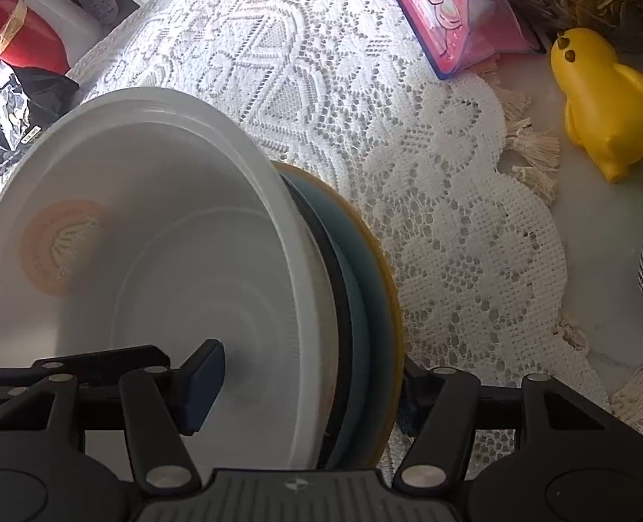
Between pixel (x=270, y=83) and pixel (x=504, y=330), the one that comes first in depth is pixel (x=504, y=330).
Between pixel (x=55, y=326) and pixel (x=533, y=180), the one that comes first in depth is pixel (x=55, y=326).
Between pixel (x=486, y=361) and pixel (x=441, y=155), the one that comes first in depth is pixel (x=486, y=361).
